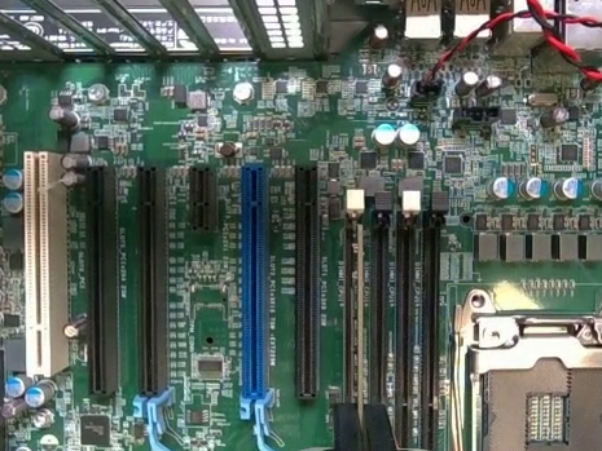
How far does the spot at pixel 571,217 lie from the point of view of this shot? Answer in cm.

Estimated at 19.8 centimeters.

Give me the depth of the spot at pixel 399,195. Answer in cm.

Its depth is about 20.0 centimeters.

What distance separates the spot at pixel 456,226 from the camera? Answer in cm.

Roughly 20.1 centimeters from the viewpoint.

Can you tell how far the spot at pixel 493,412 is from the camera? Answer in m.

Somewhere near 0.199 meters.

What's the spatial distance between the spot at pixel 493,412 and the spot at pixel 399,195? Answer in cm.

Roughly 9.5 centimeters.

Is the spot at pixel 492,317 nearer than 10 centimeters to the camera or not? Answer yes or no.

no

